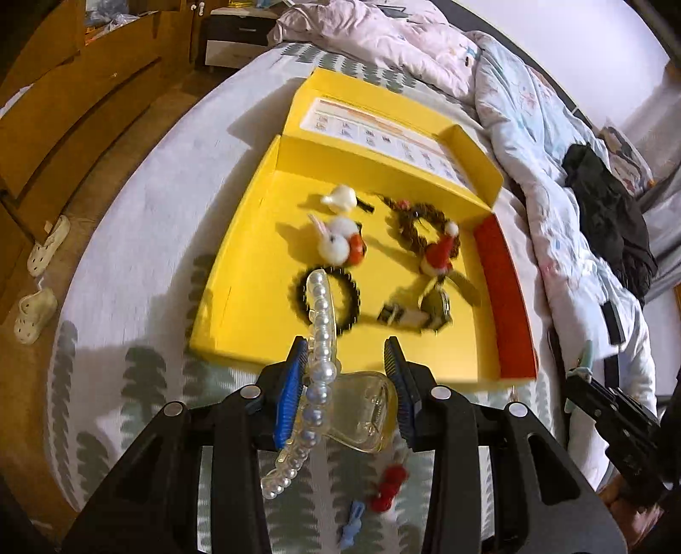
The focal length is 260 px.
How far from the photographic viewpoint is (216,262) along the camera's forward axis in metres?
0.181

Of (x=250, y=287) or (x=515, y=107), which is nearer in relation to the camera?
(x=250, y=287)

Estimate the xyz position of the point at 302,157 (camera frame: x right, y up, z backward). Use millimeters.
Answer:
(-49, 150, -304)

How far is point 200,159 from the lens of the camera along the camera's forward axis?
285 millimetres

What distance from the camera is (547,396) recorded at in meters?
0.303

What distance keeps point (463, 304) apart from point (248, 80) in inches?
22.51

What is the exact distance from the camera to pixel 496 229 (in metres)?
0.340

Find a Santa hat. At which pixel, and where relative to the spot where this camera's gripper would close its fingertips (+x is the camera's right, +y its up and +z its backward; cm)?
[439, 253], offset (10.7, 6.1, -14.5)

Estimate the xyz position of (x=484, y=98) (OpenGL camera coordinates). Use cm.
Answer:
(49.4, 61.6, -65.3)

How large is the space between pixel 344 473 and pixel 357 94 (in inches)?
23.57

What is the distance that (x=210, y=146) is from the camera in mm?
299

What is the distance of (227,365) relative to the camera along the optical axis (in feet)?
0.607

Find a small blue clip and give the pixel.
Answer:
(351, 522)

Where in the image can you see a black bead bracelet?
(354, 298)

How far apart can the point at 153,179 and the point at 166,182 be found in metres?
0.024

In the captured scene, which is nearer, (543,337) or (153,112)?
(543,337)

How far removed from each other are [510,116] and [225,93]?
0.870m

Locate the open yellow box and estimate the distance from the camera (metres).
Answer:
(251, 256), 0.251 metres

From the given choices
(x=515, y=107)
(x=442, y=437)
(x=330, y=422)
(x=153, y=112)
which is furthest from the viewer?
(x=153, y=112)

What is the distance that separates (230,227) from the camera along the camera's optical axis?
0.650 feet

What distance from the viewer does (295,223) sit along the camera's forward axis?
0.287 m

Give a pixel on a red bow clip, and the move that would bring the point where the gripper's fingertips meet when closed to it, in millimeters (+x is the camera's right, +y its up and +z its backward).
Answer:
(387, 488), offset (43, -163, -54)
